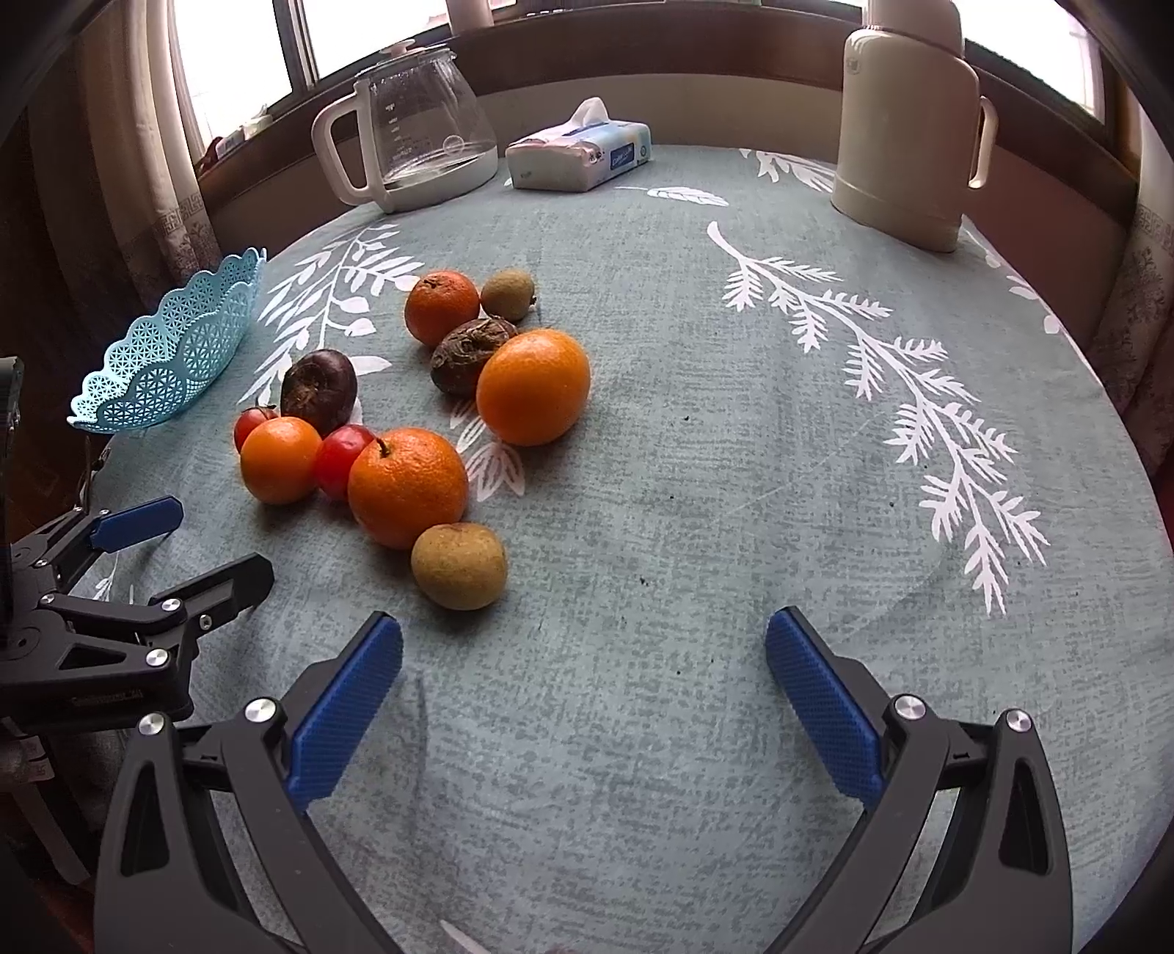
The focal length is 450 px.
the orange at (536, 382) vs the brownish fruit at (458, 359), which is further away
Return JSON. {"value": "brownish fruit"}
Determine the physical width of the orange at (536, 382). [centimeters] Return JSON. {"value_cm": 4.2}
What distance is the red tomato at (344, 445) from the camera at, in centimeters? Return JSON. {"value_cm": 14.9}
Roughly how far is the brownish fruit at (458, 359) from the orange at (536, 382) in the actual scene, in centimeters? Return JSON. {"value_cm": 5.0}
